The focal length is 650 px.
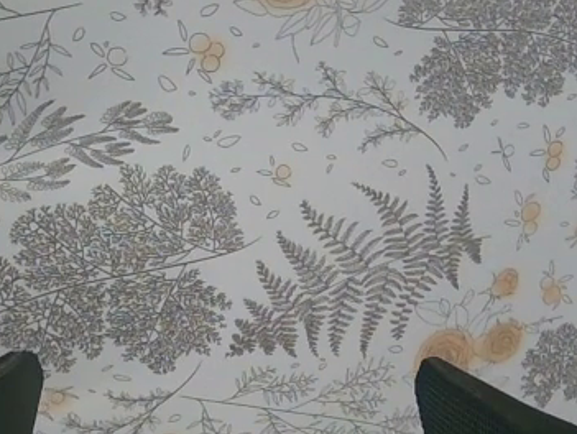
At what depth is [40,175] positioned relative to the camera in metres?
0.276

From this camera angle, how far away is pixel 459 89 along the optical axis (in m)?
0.346

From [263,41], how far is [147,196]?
0.087 m

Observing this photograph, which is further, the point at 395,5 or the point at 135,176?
the point at 395,5

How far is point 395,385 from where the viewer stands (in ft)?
1.249

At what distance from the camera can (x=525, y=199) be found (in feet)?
1.249

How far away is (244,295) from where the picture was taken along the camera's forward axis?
12.92 inches

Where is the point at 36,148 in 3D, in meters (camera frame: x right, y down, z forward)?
(-0.108, -0.029, 0.273)

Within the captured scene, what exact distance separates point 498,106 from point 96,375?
25.1 cm

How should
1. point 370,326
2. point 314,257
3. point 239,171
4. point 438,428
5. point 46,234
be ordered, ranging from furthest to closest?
point 370,326 > point 314,257 > point 239,171 > point 46,234 > point 438,428

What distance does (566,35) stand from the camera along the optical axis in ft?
1.187

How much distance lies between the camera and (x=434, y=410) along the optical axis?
134 millimetres

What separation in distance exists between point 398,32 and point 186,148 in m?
0.117

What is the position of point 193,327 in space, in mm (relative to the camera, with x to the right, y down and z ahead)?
(-49, 56, 322)

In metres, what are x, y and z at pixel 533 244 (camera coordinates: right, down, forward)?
(0.143, 0.017, 0.391)

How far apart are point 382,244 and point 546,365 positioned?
0.159 metres

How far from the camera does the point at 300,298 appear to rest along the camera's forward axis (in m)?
0.341

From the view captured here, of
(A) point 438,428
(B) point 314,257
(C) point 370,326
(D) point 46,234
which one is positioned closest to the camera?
(A) point 438,428

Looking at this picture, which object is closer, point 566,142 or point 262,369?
point 262,369

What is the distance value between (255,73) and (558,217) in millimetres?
206

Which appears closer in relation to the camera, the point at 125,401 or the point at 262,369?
the point at 125,401

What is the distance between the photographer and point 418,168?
0.348 metres

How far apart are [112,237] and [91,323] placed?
0.044 metres
